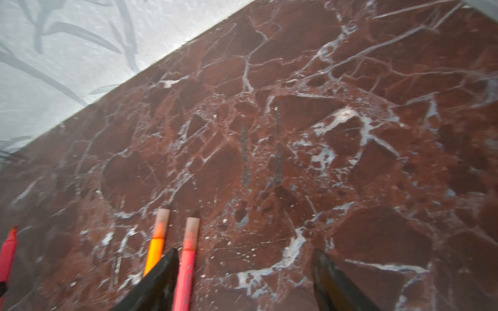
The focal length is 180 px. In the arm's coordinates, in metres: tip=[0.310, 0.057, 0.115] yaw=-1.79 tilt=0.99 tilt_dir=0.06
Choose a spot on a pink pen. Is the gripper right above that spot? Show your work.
Pink pen: at (184, 284)
Spot straight below the gripper: (280, 253)
Gap right in the image ≈ -0.108 m
Gap up in the image ≈ -0.028 m
Image right, in the arm's axes = (cos(yaw), sin(yaw)) = (cos(-1.79), sin(-1.79)) = (-0.217, -0.976)
Image up, in the arm's axes = (-sin(yaw), cos(yaw)) = (0.976, -0.217)
Move = gap right × image right + gap up × image up = -0.108 × (-0.217, -0.976) + (-0.028) × (0.976, -0.217) = (-0.004, 0.111) m
New position = tip + move = (0.310, 0.057) + (-0.004, 0.111) = (0.306, 0.168) m
Distance to move = √((-0.004)² + 0.111²) = 0.111 m
Lined up (within 0.02 m)? 0.111 ≥ 0.02, so no
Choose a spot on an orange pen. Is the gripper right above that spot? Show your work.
Orange pen: at (156, 247)
Spot straight below the gripper: (280, 253)
Gap right in the image ≈ -0.158 m
Gap up in the image ≈ 0.007 m
Image right, in the arm's axes = (cos(yaw), sin(yaw)) = (cos(-1.79), sin(-1.79)) = (-0.217, -0.976)
Image up, in the arm's axes = (-sin(yaw), cos(yaw)) = (0.976, -0.217)
Move = gap right × image right + gap up × image up = -0.158 × (-0.217, -0.976) + 0.007 × (0.976, -0.217) = (0.041, 0.153) m
New position = tip + move = (0.310, 0.057) + (0.041, 0.153) = (0.351, 0.210) m
Distance to move = √(0.041² + 0.153²) = 0.158 m
Lined up (within 0.02 m)? 0.158 ≥ 0.02, so no
